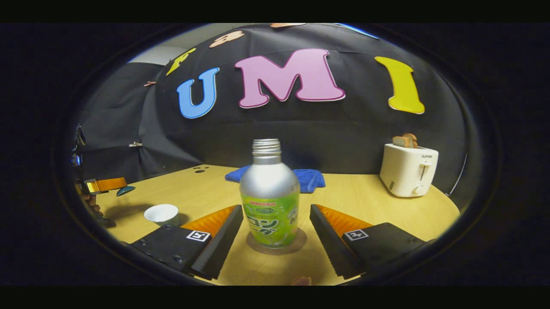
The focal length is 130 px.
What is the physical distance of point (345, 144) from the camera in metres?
0.402

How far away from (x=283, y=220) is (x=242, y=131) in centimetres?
46.6

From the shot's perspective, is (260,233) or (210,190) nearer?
(260,233)

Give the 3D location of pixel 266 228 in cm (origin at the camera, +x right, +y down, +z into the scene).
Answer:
(-1.0, 8.1, 13.1)

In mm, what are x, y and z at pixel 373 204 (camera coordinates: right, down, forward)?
(246, 112, 235)

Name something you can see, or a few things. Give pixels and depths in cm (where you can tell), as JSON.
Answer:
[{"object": "open white teacup", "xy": [161, 213]}, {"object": "toaster", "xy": [408, 169]}, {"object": "water bottle", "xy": [269, 195]}, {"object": "coaster", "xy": [296, 244], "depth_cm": 16.4}, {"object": "blue cloth", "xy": [307, 178], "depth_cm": 40.5}]

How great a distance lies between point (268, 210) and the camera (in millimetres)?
121

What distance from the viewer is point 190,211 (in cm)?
24.7

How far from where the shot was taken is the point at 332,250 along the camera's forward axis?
67 millimetres

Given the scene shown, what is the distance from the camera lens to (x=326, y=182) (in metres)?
0.403

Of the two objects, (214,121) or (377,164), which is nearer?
(377,164)

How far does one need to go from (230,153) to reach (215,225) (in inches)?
21.14

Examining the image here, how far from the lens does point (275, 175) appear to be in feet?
0.405

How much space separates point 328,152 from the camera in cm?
44.2

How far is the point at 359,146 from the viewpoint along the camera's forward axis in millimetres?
385

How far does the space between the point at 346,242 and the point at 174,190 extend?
523 mm

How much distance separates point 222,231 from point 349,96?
48.7 cm

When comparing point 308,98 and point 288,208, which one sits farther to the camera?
point 308,98
